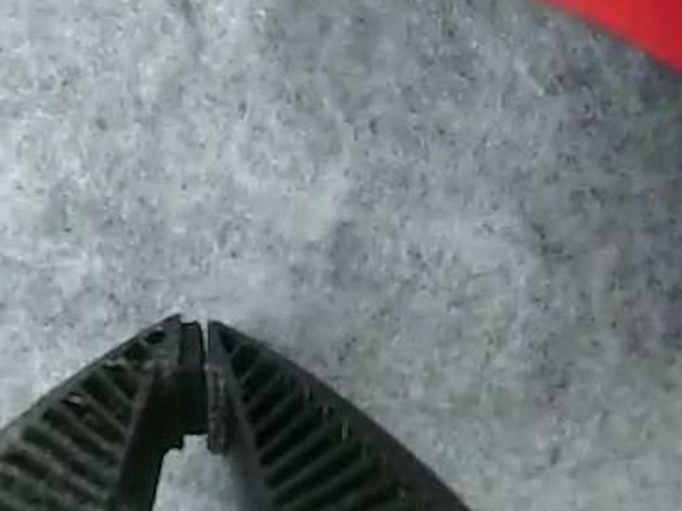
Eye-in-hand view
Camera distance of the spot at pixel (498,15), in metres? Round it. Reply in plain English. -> The camera sees the spot at pixel (498,15) at a depth of 0.17 m.
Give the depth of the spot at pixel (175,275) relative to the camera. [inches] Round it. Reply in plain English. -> In camera coordinates, the spot at pixel (175,275) has a depth of 6 in.
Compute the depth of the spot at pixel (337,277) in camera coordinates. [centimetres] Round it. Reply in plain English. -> Relative to the camera, the spot at pixel (337,277) sits at a depth of 17 cm.
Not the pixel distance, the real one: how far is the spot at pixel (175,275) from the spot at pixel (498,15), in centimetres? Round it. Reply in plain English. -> The spot at pixel (175,275) and the spot at pixel (498,15) are 8 cm apart.
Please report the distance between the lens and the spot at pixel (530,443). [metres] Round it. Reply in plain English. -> The spot at pixel (530,443) is at a depth of 0.17 m.
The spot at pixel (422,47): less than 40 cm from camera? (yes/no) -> Yes
